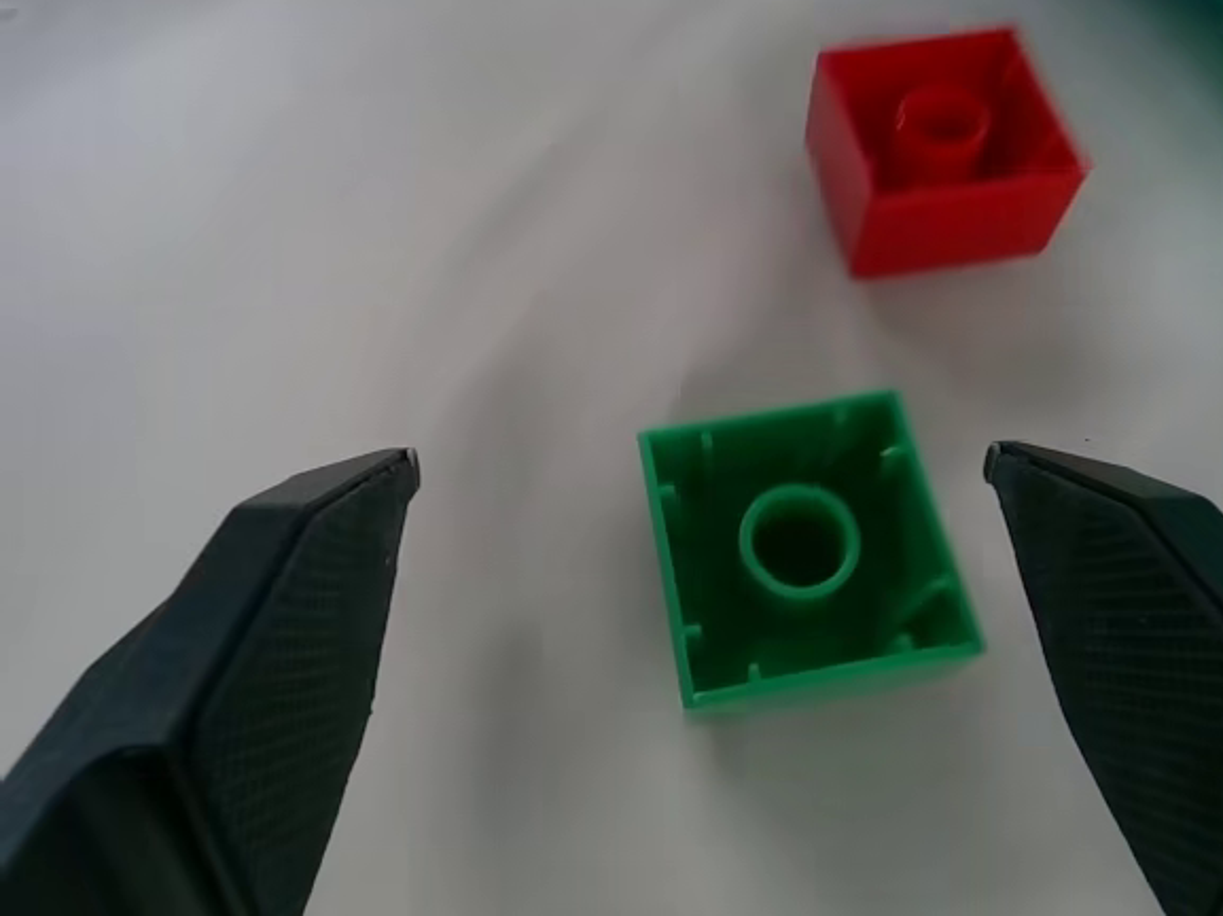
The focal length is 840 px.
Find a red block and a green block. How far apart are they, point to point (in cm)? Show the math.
Red block: pixel (948, 164), depth ≈ 14.5 cm
Green block: pixel (808, 567), depth ≈ 11.7 cm
Offset in the image plane ≈ 7.1 cm
Depth offset = 14.5 - 11.7 = 2.8 cm
Distance = √(offset in the image plane² + depth offset²) = √(7.1² + 2.8²) = 7.6 cm
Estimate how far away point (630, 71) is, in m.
0.180
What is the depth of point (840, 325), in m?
0.147
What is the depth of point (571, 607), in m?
0.126
